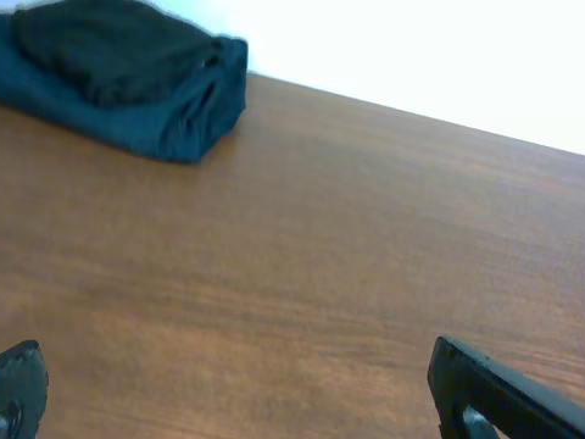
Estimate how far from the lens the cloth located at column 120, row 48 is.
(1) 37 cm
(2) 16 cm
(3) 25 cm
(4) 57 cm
(1) 37 cm
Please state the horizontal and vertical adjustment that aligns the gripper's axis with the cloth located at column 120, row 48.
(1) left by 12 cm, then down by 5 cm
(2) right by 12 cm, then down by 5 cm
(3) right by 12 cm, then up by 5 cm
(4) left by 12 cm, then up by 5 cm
(4) left by 12 cm, then up by 5 cm
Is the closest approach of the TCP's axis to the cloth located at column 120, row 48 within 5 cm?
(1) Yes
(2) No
(2) No
